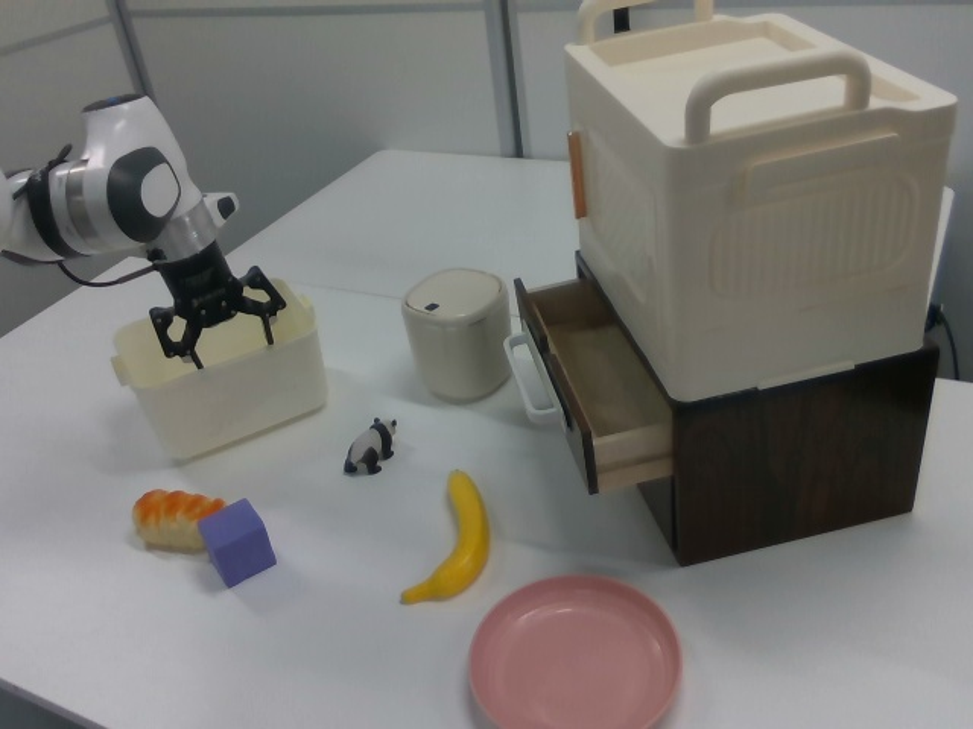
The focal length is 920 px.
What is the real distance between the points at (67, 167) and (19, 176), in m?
0.057
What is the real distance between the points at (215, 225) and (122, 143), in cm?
16.7
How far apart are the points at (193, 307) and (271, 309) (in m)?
0.094
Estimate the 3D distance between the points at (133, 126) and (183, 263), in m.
0.170
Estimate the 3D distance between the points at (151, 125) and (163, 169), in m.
0.057
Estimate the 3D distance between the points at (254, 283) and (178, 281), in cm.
9.5
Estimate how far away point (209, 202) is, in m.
1.070
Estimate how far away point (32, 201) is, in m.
0.922
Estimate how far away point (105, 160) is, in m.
0.921
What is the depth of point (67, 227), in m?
0.922
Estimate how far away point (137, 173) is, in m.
0.925
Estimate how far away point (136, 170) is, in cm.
92.6
